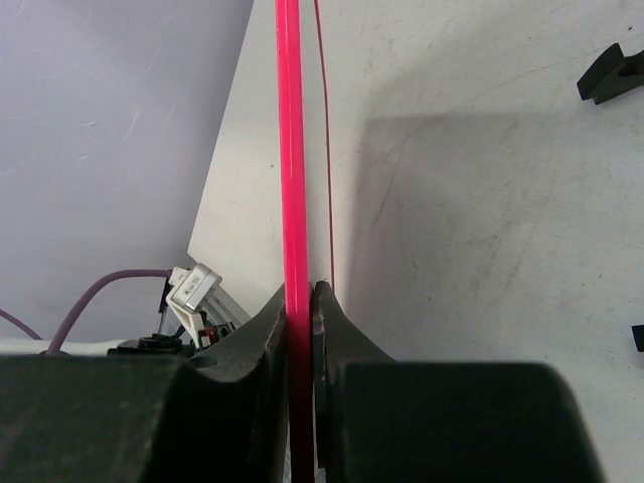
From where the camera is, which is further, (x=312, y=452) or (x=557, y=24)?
(x=557, y=24)

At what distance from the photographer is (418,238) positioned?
0.34 m

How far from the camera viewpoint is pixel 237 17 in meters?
0.77

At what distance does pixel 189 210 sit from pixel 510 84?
672 millimetres

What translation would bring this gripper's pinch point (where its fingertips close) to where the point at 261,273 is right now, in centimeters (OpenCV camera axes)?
(-7.8, 1.9, 39.2)

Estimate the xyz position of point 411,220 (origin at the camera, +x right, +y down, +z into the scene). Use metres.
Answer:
(0.078, -0.023, 0.347)

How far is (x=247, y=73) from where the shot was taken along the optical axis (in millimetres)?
701

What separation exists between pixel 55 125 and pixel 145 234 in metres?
0.24

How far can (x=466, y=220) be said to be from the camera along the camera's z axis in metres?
0.30

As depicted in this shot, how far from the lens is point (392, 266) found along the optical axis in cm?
35.5

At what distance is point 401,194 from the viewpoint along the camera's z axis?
361 millimetres

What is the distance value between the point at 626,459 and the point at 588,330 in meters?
0.07

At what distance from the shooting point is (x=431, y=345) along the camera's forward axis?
31.0 cm

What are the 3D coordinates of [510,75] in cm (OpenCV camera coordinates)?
(14.2, -12.9, 29.3)

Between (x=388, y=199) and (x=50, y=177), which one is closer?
(x=388, y=199)

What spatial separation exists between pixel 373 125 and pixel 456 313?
0.21 m

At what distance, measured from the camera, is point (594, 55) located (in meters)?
0.25

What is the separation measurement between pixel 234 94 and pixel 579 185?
0.63 metres

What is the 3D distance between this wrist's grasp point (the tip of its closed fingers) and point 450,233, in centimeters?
19.7

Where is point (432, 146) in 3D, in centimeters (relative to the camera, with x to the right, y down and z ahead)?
(9.6, -8.8, 34.2)

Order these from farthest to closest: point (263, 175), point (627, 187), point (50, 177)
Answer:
point (50, 177), point (263, 175), point (627, 187)

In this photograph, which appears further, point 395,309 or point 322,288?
point 395,309

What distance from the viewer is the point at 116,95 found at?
69.0cm

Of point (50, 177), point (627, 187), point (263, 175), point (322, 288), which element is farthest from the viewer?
point (50, 177)

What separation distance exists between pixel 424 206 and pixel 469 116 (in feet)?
0.27

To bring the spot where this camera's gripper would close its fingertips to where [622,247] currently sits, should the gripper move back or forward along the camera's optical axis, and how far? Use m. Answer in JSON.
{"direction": "forward", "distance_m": 0.072}

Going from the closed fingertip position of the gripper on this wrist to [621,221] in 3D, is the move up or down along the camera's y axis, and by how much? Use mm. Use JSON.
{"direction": "up", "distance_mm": 31}
